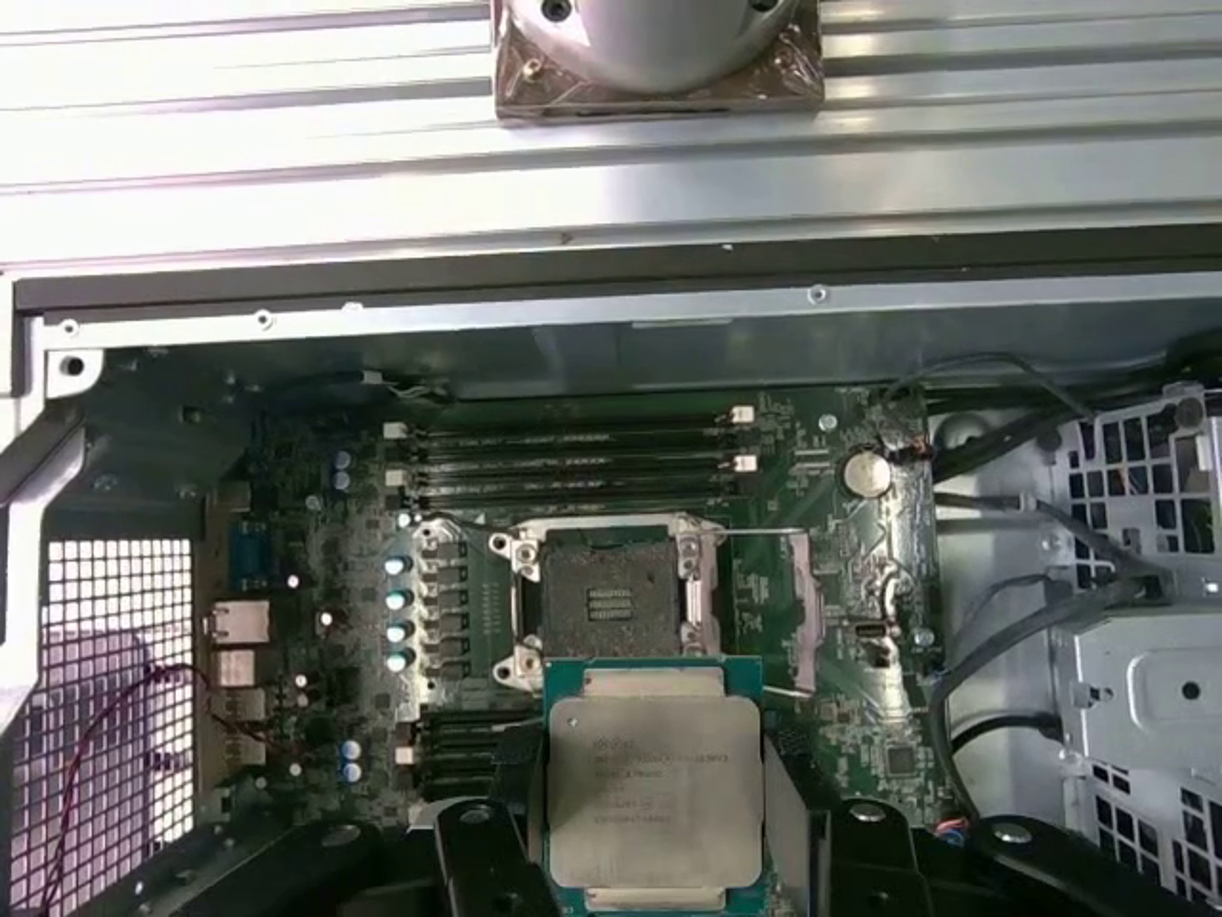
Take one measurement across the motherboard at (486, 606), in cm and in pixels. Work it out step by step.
Actual span ≈ 30.0 cm
Endpoints: (214, 606), (936, 606)
Apparent span = 936 − 214 = 722 px
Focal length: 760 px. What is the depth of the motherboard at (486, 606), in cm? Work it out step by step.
Distance from the camera = focal length × actual span / apparent span = 760 × 30.0 / 722 = 31.6 cm
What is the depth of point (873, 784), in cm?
32.0
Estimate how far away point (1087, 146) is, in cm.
35.9
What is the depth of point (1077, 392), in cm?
33.0
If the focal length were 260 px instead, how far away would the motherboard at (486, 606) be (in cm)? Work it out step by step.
Distance from the camera = focal length × actual span / apparent span = 260 × 30.0 / 722 = 10.8 cm
